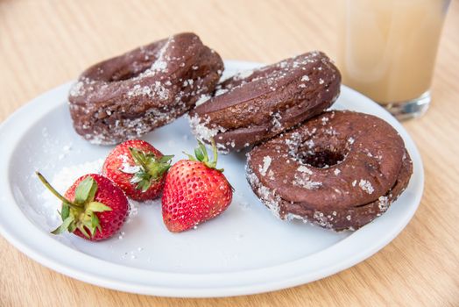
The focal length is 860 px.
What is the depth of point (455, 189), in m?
0.429
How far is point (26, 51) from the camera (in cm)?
55.4
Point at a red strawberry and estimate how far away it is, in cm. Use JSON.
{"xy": [91, 207], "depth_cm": 37.4}
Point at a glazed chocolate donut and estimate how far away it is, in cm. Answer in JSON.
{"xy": [332, 170], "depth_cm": 39.1}
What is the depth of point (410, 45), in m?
0.467
